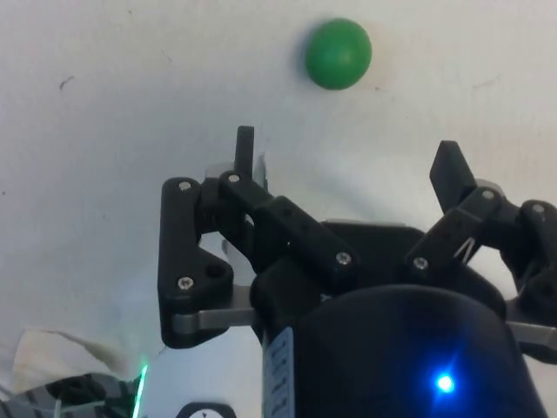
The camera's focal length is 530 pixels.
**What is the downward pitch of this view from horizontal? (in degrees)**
52 deg.

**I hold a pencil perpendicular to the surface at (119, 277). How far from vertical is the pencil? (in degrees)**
0 deg.

